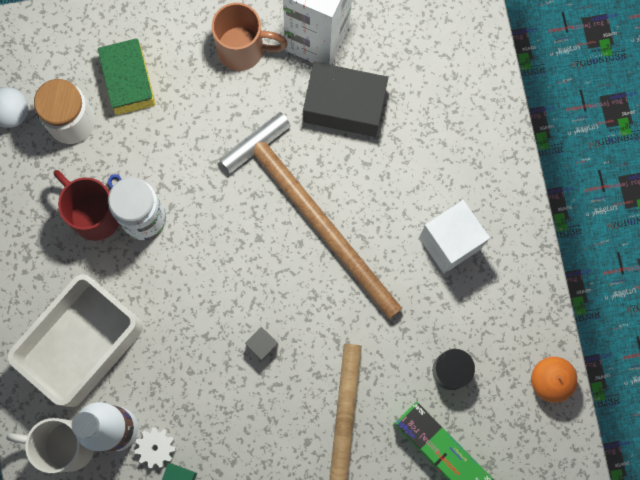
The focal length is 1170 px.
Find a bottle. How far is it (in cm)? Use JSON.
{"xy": [105, 427], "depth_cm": 142.3}
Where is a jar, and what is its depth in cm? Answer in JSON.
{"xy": [137, 208], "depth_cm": 151.8}
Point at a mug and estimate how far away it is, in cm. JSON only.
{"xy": [53, 446], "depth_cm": 158.9}
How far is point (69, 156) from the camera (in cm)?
166.6
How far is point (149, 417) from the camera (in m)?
1.601
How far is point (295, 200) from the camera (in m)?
1.636
